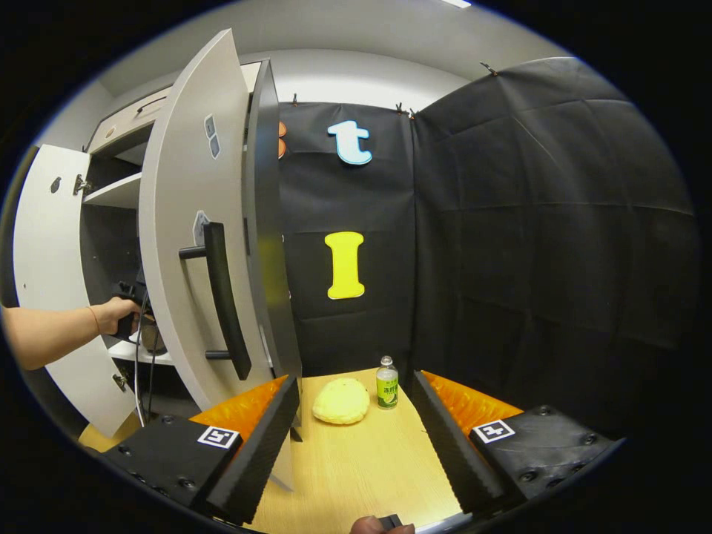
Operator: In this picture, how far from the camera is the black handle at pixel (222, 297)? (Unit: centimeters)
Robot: approx. 15.8 cm
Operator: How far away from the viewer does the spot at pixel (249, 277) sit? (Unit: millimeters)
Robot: approx. 363 mm
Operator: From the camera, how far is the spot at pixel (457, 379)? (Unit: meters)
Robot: approx. 0.895 m
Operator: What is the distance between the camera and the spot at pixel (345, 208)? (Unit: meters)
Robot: approx. 1.014 m
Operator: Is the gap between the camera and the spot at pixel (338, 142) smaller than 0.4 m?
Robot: no
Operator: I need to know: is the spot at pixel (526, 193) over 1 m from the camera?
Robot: no
